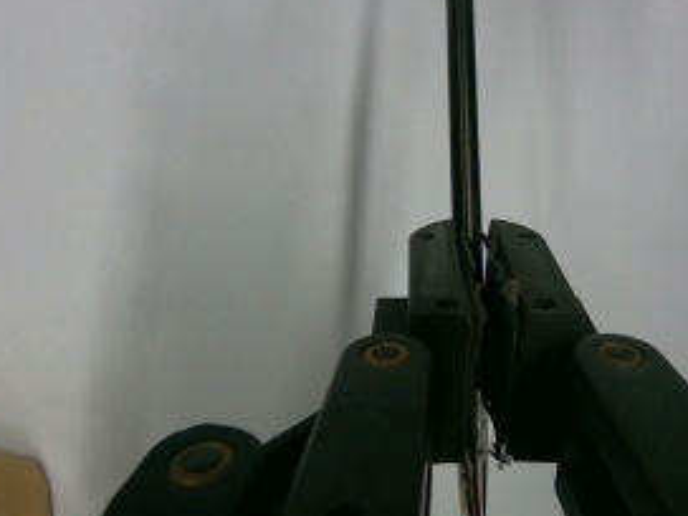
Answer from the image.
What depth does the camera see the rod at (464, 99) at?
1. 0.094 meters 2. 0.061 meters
1

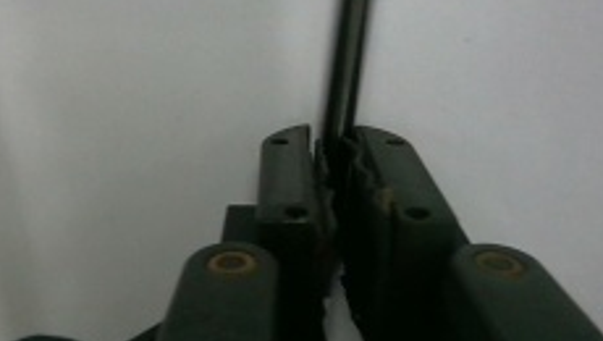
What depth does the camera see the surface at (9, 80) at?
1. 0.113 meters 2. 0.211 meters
1

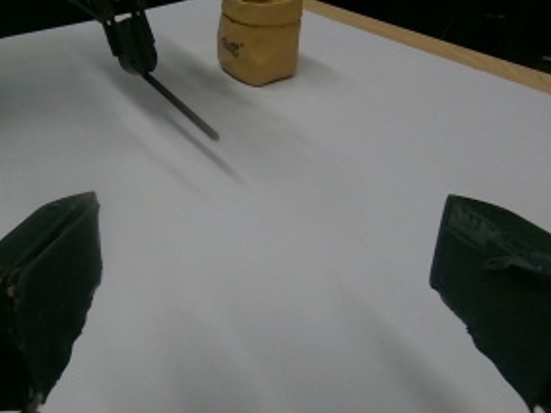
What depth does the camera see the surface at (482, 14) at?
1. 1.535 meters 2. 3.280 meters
1

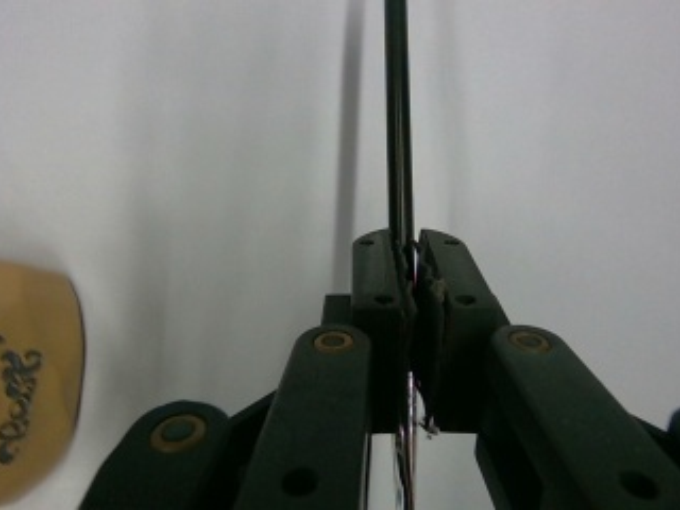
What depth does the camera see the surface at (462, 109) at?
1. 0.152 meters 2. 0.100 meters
1

